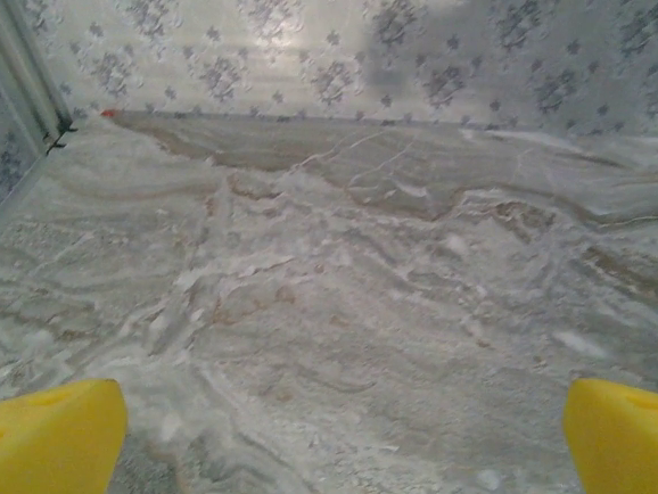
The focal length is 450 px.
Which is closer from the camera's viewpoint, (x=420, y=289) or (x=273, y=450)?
(x=273, y=450)

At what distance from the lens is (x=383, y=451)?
24.7 centimetres

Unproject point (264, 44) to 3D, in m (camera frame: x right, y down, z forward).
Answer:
(-0.063, -0.199, 0.436)

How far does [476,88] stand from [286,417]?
37.2 centimetres

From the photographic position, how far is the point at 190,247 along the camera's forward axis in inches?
13.74

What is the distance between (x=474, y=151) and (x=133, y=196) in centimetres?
32.1

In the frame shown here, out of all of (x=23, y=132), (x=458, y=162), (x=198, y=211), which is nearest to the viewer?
(x=198, y=211)

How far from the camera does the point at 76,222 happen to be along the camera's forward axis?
367 mm

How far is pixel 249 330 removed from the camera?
0.982 feet

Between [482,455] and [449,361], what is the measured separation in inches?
2.28

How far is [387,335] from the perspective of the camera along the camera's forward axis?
0.297m

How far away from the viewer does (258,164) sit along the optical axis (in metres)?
0.420

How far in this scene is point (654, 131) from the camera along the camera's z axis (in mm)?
476

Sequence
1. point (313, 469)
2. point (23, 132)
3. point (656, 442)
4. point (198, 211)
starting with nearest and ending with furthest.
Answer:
point (656, 442), point (313, 469), point (198, 211), point (23, 132)

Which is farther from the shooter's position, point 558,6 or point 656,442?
point 558,6

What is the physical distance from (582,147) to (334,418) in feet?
1.223

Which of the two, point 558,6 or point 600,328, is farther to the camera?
point 558,6

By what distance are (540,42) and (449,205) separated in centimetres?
19.2

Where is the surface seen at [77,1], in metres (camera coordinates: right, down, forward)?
(-0.236, -0.231, 0.415)

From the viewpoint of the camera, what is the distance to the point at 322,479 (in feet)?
0.780

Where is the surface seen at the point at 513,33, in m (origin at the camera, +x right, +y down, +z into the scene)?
(0.176, -0.202, 0.413)

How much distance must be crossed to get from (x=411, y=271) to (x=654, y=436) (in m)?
0.267

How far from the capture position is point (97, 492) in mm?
87
